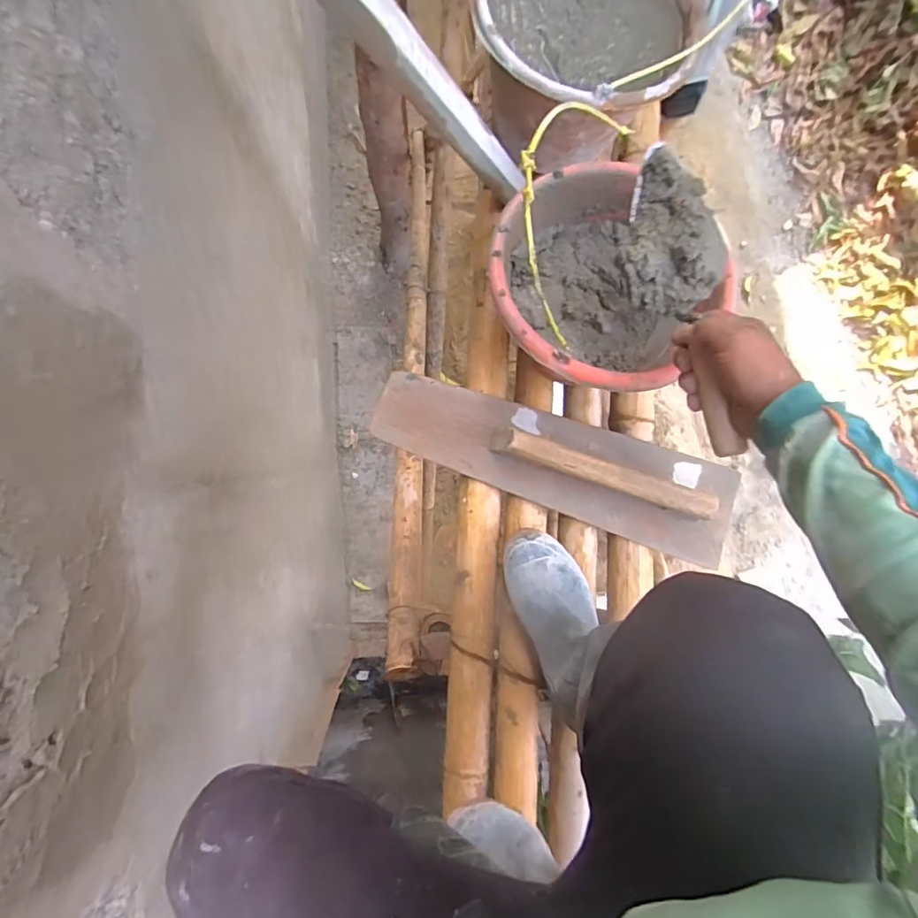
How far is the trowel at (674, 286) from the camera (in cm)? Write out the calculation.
Edge pixels: (685, 166), (715, 454)
Physical size ≈ 27.2 cm
Apparent size = √((715 − 685)² + (454 − 166)²) = 290 px
Focal length ≈ 520 px
Depth = focal length × physical size / apparent size = 520 × 27.2 / 290 = 48.8 cm
